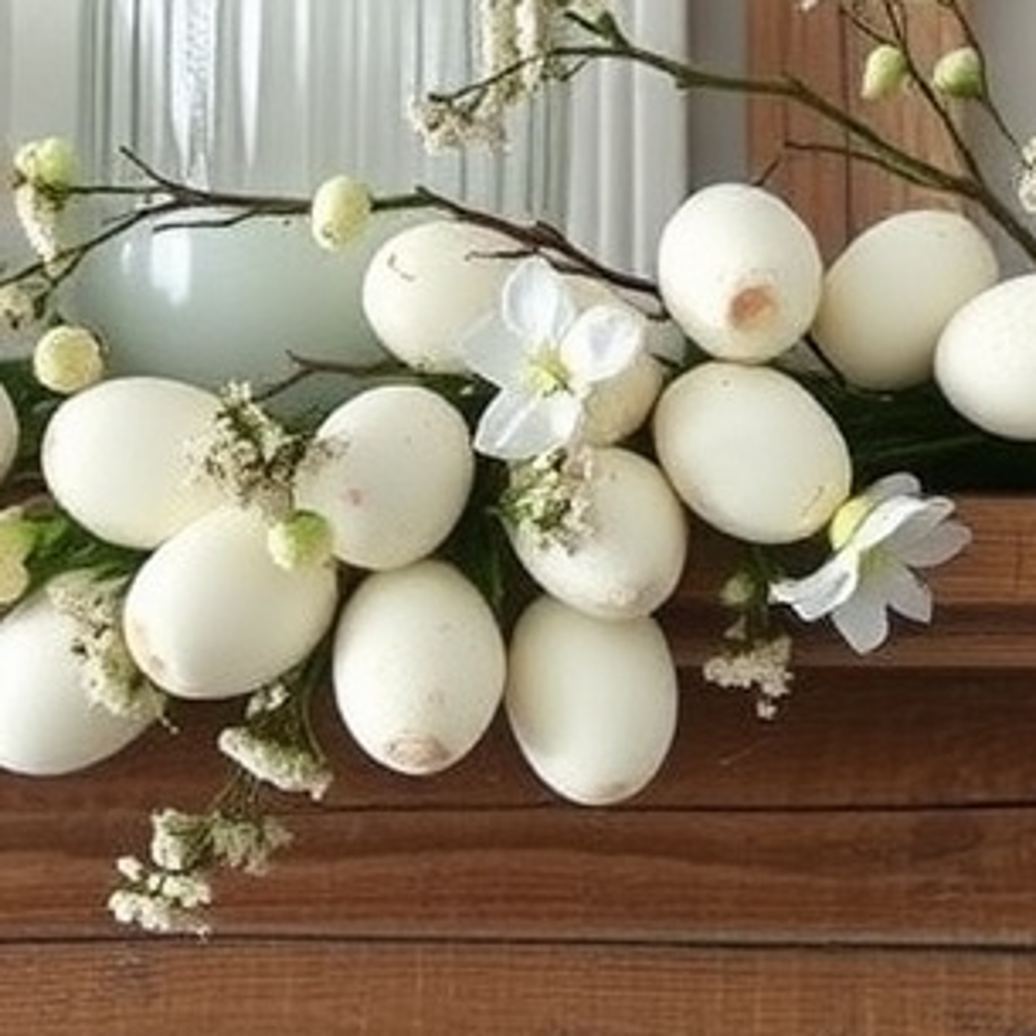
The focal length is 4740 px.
> Which has more distance from the camera: pixel column 140, row 507 or pixel column 1024, row 1? Answer in JSON.
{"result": "pixel column 1024, row 1"}
> How far back from the lens is the ribbed glass dome at column 293, row 56, in feet? Roughly is fine. Answer in JSON.
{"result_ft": 4}
> Is the white egg at column 225, row 609 more than 7.5 feet from where the picture was taken? Answer in JSON.
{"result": false}
